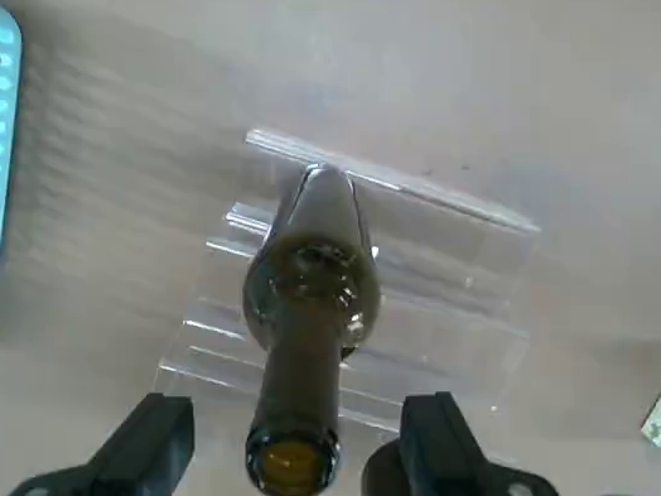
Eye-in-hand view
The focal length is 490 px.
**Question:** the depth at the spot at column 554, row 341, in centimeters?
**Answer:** Roughly 51.9 centimeters.

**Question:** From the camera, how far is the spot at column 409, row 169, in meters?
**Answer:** The spot at column 409, row 169 sits about 0.466 meters away.

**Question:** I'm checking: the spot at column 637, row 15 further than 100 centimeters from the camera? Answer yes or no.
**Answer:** no

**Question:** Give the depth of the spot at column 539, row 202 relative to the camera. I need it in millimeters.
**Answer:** Looks like 477 millimeters.

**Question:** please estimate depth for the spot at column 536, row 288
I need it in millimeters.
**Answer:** It's about 502 millimeters away.

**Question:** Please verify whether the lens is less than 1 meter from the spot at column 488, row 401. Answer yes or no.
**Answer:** yes

